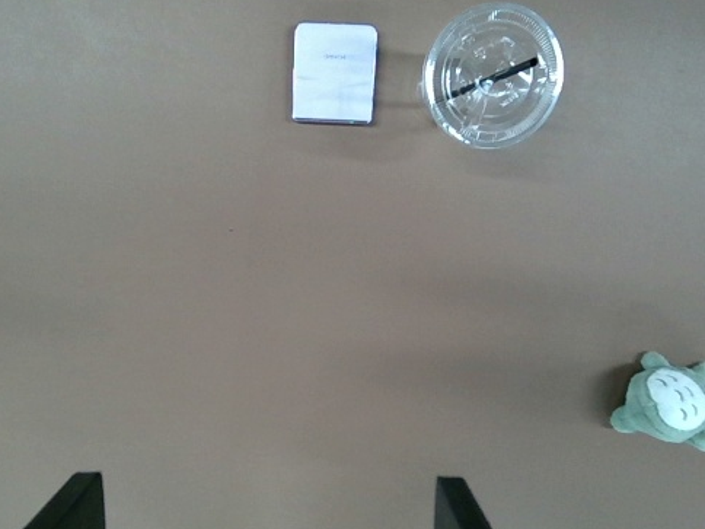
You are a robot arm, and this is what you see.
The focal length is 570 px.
Camera distance of pixel (482, 80)?
[1] 45.4 centimeters [2] 23.3 centimeters
=> 1
Judge whether pixel (184, 309) lies more than 96 centimeters away from the camera.
[1] Yes [2] No
=> 2
distance camera pixel (176, 70)
[1] 11.1 centimeters [2] 24.2 centimeters [3] 52.6 centimeters
=> 3
